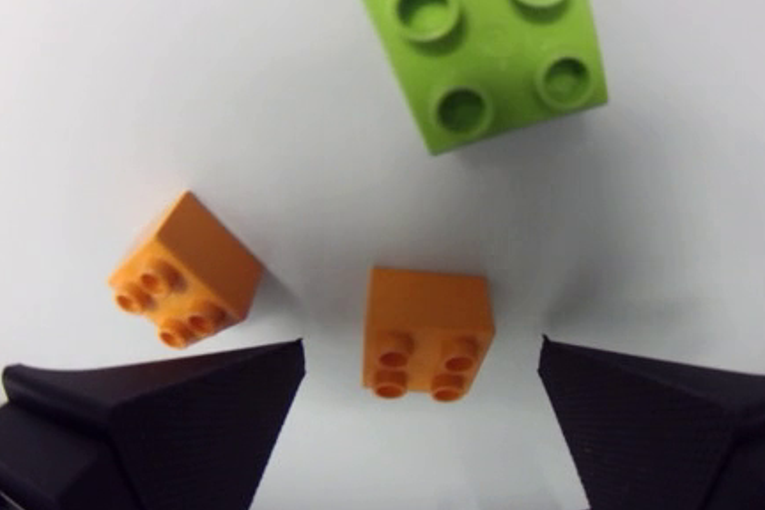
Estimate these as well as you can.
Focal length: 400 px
What would you say the width of the small orange plastic brick is?
Edge to edge, the small orange plastic brick spans 3.0 cm.

